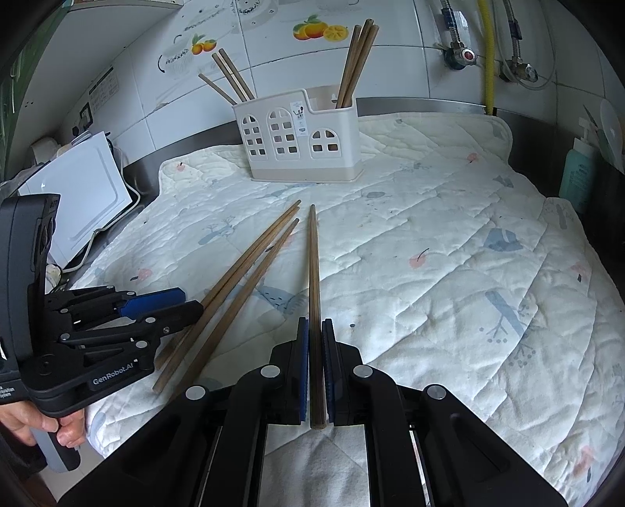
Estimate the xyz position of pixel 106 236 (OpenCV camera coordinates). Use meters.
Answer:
(-0.532, -0.077, 0.451)

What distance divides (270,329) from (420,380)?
101 mm

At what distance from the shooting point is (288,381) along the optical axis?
77 mm

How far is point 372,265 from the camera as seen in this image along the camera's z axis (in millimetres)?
187

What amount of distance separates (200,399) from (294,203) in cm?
26.2

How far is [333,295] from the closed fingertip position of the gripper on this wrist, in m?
0.045

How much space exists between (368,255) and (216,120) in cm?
46.7

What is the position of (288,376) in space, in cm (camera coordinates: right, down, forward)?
(-0.8, 3.9, 7.9)

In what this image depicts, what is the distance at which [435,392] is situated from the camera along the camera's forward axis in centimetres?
6.3

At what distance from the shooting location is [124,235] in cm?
36.2

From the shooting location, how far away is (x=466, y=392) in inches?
3.80

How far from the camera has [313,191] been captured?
31.4 centimetres

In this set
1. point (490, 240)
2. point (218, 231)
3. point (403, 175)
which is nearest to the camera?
point (490, 240)

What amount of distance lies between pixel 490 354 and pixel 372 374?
0.092m

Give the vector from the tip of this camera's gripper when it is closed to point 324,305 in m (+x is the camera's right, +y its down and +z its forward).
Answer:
(0.007, -0.009, 0.034)

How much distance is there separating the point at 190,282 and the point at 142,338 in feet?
0.348

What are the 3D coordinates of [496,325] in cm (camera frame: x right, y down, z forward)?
(12.0, 3.9, 11.9)

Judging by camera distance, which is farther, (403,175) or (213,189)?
(213,189)

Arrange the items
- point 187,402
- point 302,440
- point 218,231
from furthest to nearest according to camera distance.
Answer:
point 218,231, point 302,440, point 187,402

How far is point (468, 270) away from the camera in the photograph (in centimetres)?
16.0

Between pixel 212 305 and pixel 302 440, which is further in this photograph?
pixel 212 305

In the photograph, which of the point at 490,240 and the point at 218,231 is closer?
the point at 490,240

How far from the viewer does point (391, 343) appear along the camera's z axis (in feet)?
0.435

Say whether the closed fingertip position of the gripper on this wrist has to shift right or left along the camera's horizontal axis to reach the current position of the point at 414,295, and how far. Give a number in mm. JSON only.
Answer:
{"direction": "right", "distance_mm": 70}

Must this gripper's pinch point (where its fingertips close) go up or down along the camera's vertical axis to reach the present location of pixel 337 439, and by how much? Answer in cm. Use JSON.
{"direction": "down", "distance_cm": 5.0}

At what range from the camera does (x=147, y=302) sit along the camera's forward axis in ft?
0.511

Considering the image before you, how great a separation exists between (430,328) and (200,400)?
0.131 meters
